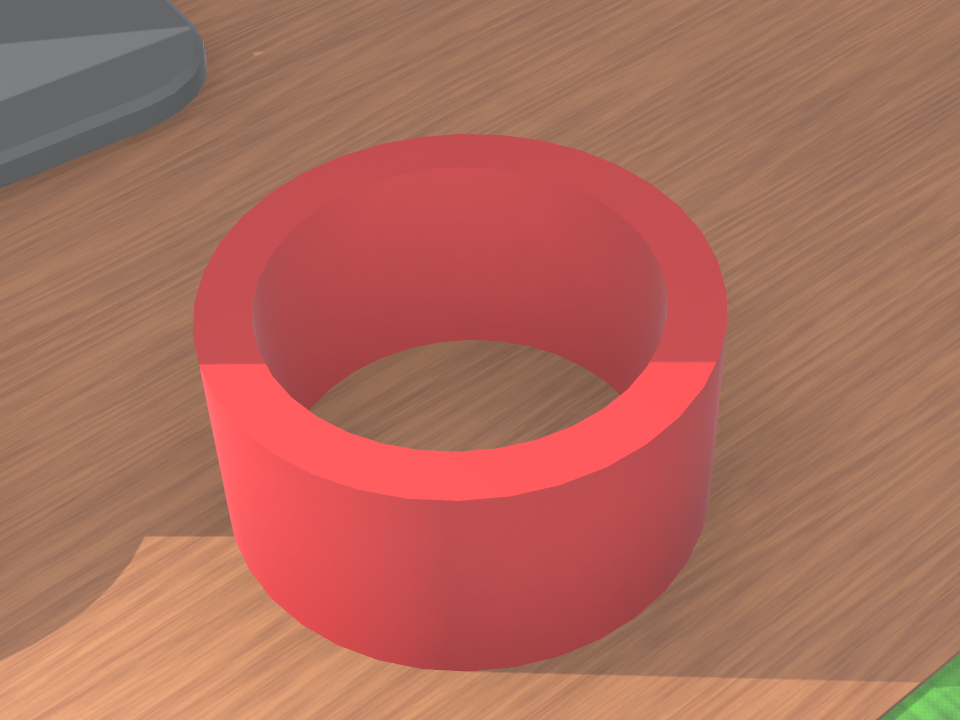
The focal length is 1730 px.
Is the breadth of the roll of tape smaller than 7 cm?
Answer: No
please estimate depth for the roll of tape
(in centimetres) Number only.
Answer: 28.5
